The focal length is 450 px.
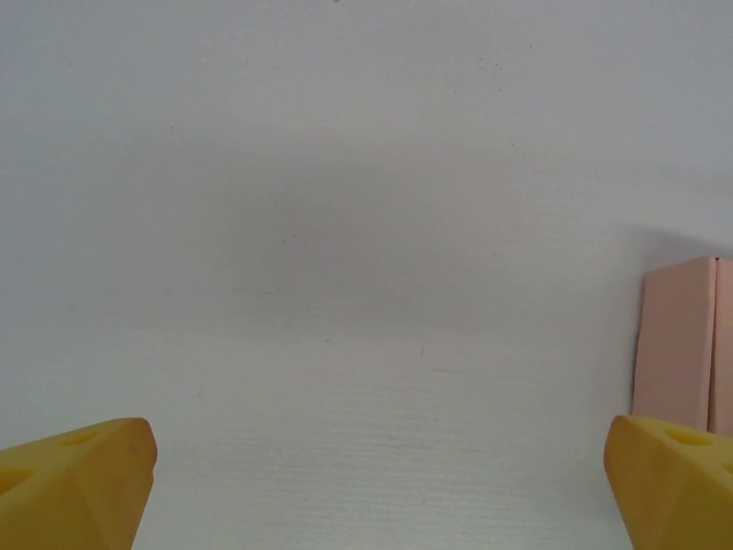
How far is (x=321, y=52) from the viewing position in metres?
0.25

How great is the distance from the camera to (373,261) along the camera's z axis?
0.743 ft

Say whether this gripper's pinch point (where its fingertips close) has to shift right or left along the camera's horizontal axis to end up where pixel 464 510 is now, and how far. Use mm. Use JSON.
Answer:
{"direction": "right", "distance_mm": 45}

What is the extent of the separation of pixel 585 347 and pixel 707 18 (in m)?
0.24

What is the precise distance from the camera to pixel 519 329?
22.8cm

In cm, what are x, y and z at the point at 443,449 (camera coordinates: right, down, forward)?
(3.8, 8.2, 21.0)

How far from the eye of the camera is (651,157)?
10.30 inches

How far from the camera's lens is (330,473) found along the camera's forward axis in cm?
20.1

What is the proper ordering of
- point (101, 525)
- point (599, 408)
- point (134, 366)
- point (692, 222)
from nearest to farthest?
point (101, 525) → point (134, 366) → point (599, 408) → point (692, 222)

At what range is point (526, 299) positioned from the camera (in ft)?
0.76

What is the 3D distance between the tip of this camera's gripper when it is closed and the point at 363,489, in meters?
0.12

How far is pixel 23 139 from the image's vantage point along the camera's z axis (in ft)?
0.71

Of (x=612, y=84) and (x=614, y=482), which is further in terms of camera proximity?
(x=612, y=84)

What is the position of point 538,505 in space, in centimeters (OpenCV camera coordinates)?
(8.3, 10.8, 21.0)

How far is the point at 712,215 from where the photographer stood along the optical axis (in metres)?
0.26

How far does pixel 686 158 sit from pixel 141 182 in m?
0.31

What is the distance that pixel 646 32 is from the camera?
0.28 metres

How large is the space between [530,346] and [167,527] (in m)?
0.19

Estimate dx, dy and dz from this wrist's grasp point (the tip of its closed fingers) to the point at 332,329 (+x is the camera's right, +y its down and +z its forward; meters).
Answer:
(-0.016, -0.008, 0.123)

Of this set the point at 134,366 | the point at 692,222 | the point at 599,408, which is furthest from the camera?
the point at 692,222

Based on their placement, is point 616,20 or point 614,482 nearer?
point 614,482

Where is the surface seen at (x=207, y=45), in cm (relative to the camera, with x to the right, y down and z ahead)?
(-8.4, -12.4, 24.1)

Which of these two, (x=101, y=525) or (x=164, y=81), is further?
(x=164, y=81)

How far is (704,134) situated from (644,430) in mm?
271

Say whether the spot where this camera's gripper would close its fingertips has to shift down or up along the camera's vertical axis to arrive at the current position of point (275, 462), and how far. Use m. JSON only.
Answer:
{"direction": "down", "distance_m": 0.049}

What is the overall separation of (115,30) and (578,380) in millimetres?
303

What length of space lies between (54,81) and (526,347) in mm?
274
